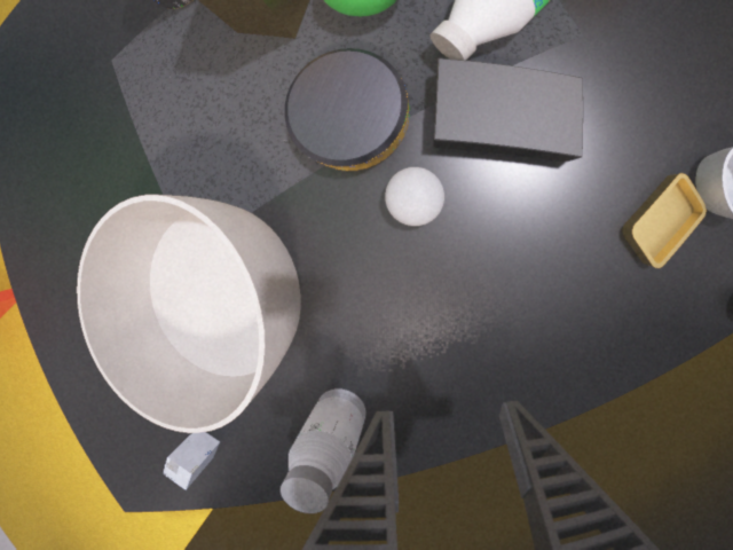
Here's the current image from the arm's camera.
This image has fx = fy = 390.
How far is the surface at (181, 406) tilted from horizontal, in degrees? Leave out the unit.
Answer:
88
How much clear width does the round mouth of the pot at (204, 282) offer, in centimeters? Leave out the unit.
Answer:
15.7
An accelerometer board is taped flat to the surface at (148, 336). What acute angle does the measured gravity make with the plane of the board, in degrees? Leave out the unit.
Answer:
6
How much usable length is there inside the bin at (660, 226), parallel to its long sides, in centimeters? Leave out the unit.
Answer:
6.6
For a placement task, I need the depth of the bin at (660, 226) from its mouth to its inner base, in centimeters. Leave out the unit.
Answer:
1.4
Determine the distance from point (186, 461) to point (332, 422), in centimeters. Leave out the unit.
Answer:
15.7
